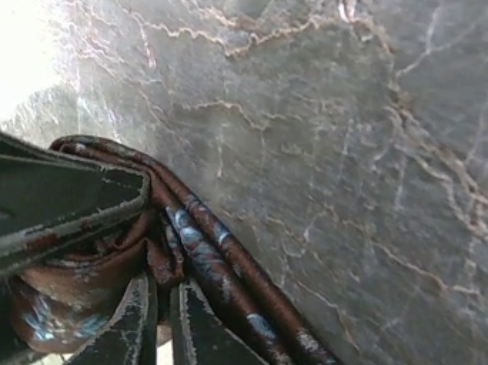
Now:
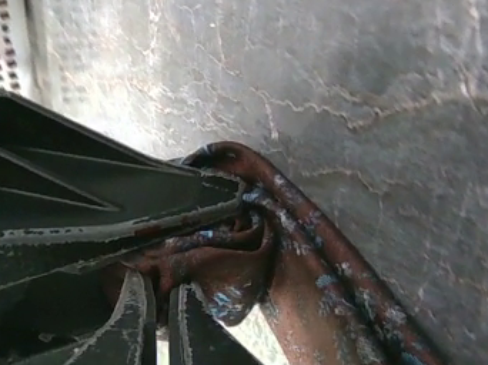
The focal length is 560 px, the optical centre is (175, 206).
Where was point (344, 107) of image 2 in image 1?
[220, 32]
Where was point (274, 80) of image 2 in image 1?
[147, 0]
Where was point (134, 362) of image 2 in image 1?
on the gripper
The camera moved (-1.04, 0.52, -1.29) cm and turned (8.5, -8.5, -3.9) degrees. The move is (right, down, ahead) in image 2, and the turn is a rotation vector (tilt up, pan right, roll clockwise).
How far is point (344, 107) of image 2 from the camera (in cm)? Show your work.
Match in image 1: (220, 32)
Lens distortion: small
Without the rotation = (220, 32) rotated by (-8.5, 8.5, 3.9) degrees = (311, 123)
Disparity in x = 311 - 344 = -33 px
Pixels from centre = 311 - 175 = 136 px
Depth = (focal length * move right - pixels from centre * move ahead) / disparity = (560 * (-1.04) - 136 * (-1.29)) / (-33) = (-582.4 - (-175.44)) / (-33) = -406.96 / (-33) = 12.3 cm
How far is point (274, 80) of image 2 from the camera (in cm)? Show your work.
Match in image 1: (147, 0)
Lens distortion: small
Without the rotation = (147, 0) rotated by (-8.5, 8.5, 3.9) degrees = (241, 91)
Disparity in x = 241 - 274 = -33 px
Pixels from centre = 241 - 175 = 66 px
Depth = (focal length * move right - pixels from centre * move ahead) / disparity = (560 * (-1.04) - 66 * (-1.29)) / (-33) = (-582.4 - (-85.14)) / (-33) = -497.26 / (-33) = 15.1 cm
